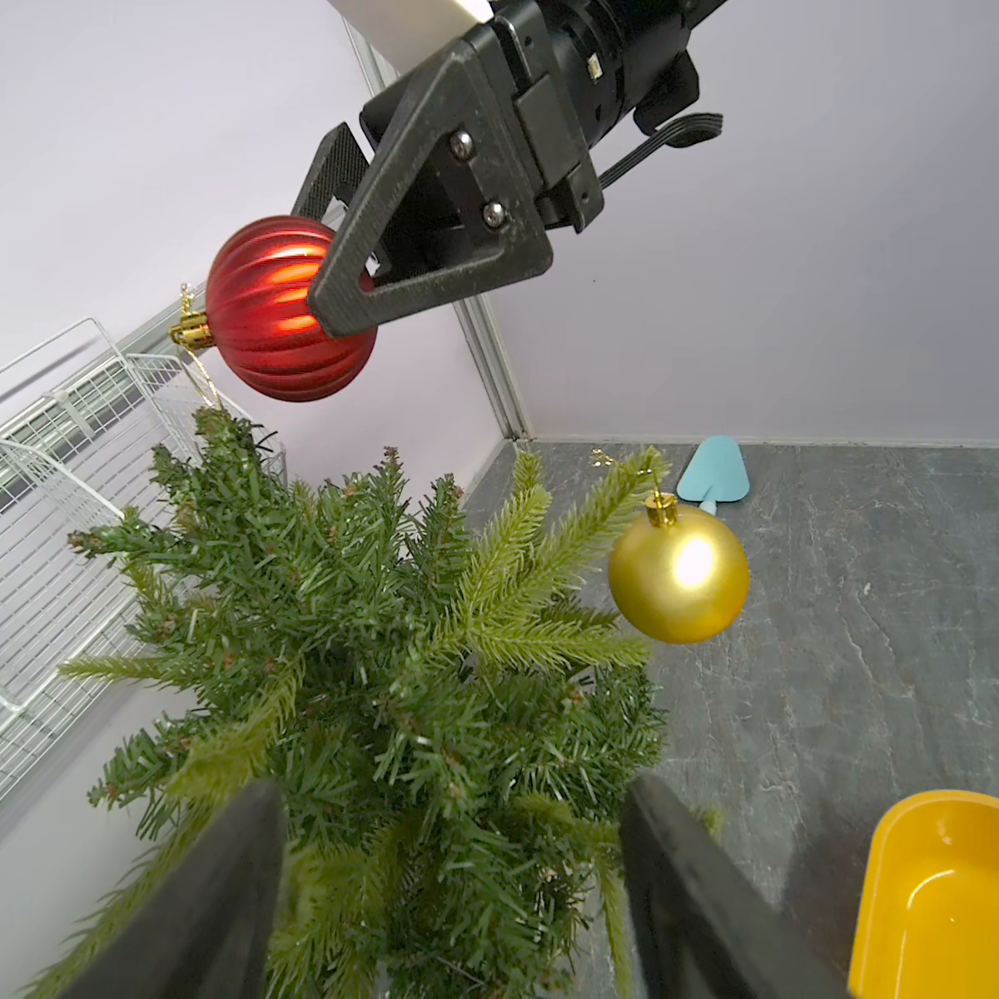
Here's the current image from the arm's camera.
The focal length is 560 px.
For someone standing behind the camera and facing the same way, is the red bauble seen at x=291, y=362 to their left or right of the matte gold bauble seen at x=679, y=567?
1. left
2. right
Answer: 1
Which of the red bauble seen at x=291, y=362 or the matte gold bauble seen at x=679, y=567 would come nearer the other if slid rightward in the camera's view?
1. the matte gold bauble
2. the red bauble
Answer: 2
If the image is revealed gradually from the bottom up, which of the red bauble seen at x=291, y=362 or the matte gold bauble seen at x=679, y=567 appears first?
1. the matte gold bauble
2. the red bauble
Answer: 1
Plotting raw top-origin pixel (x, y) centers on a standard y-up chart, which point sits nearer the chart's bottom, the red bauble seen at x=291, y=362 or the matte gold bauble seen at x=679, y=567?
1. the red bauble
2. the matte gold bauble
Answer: 1
